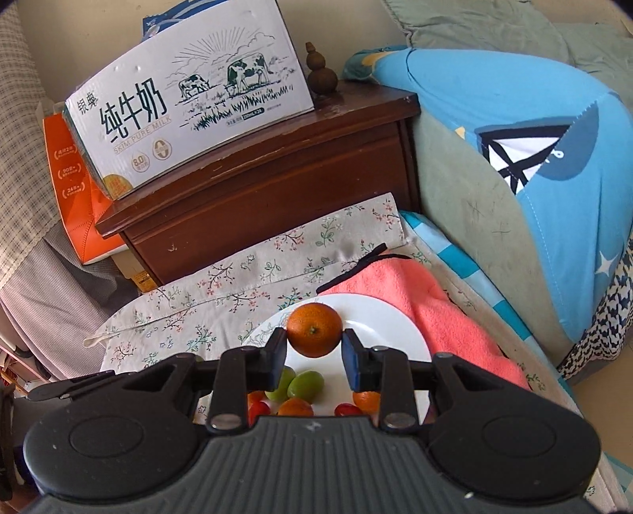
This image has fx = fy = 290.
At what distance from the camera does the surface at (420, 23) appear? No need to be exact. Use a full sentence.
The surface at (420, 23) is at a depth of 42 cm.
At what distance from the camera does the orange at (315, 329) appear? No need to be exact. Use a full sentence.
The orange at (315, 329) is at a depth of 14 cm.
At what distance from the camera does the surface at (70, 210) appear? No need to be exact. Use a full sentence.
The surface at (70, 210) is at a depth of 44 cm.
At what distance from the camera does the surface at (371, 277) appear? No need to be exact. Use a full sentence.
The surface at (371, 277) is at a depth of 30 cm.
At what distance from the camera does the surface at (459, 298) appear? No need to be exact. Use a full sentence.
The surface at (459, 298) is at a depth of 29 cm.
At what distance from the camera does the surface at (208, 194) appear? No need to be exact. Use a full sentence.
The surface at (208, 194) is at a depth of 37 cm.
